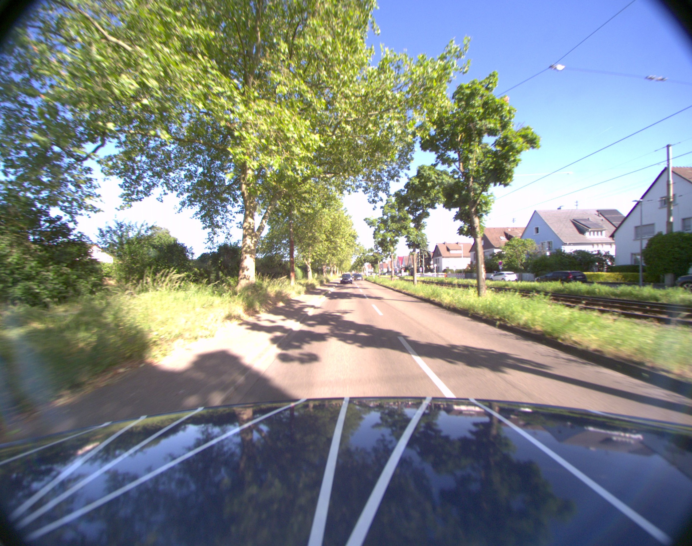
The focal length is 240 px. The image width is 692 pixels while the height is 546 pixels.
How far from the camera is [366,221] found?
28.4m

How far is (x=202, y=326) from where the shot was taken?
6.46 m

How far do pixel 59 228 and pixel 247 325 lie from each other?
7.92 m

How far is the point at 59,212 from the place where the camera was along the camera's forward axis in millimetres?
8810

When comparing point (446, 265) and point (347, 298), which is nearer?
point (347, 298)

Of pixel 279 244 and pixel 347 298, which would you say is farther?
pixel 279 244

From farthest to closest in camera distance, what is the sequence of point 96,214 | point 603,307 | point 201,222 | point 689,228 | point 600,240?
point 600,240, point 689,228, point 201,222, point 603,307, point 96,214

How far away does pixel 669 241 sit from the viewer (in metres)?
18.4

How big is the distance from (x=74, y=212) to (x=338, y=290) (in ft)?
59.1

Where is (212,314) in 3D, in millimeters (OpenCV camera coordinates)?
(-4451, 1266, 7996)

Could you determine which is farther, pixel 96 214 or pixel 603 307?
pixel 603 307

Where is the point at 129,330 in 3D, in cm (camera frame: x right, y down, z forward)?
(-388, 99, 434)

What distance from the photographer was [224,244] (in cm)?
1919

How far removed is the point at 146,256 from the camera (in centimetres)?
1265

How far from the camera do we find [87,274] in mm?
9132

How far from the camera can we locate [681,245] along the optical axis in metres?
18.0

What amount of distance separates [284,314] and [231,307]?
77.3 inches

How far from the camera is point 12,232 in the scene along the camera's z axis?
23.4 ft

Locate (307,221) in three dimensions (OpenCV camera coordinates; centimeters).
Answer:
(-445, -616, 2741)

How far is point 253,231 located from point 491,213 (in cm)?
1037

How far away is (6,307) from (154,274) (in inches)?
287

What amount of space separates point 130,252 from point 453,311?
15.0m

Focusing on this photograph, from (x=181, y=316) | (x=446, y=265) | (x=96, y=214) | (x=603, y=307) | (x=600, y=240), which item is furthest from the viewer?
(x=446, y=265)
